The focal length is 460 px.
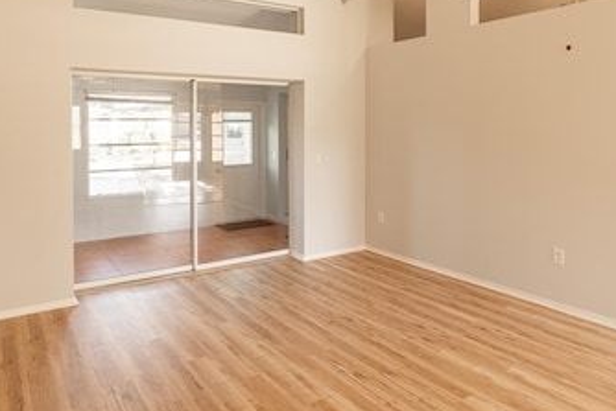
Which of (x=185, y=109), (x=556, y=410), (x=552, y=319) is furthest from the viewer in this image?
(x=185, y=109)

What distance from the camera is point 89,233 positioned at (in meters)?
5.19

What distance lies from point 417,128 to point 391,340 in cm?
249

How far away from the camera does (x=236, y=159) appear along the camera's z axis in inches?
218

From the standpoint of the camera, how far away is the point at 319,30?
5.18 metres

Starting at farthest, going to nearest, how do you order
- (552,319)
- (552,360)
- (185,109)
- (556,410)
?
(185,109), (552,319), (552,360), (556,410)

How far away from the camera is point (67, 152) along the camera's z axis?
3.87 meters

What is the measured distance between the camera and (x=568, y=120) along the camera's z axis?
3905 mm

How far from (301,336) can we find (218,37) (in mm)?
2950

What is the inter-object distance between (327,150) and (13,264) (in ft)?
11.1

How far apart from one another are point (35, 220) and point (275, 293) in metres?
2.20

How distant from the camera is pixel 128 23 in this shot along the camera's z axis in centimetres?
394

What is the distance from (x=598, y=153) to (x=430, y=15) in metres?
2.18

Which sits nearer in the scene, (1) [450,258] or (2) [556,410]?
(2) [556,410]

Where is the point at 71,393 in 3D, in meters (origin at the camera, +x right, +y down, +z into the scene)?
(-1.41, 1.07, 2.85)

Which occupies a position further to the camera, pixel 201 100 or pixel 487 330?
pixel 201 100

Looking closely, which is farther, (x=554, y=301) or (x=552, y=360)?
(x=554, y=301)

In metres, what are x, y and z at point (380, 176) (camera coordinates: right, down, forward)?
(0.87, -0.42, 5.72)

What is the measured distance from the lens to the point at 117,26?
12.8ft

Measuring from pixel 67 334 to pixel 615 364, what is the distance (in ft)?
12.6

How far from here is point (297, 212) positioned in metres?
5.57

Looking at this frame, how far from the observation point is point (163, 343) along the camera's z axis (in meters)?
3.48

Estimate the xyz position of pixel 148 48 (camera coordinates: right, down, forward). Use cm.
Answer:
(-153, -151, 410)
